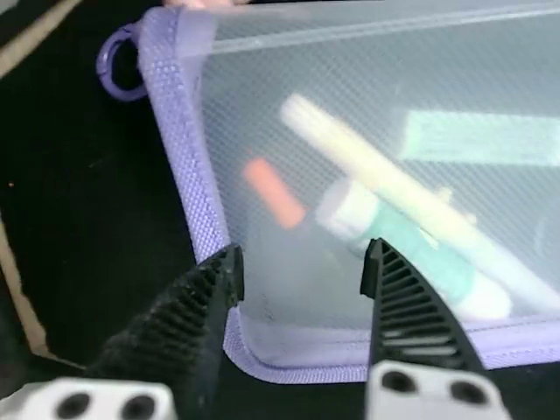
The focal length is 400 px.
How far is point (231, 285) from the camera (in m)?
0.120
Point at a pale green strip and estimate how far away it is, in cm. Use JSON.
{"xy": [481, 137], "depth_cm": 14.3}
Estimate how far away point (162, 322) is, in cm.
9.6
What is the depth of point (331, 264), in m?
0.157
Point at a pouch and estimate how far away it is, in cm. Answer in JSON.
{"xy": [262, 114], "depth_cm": 13.5}
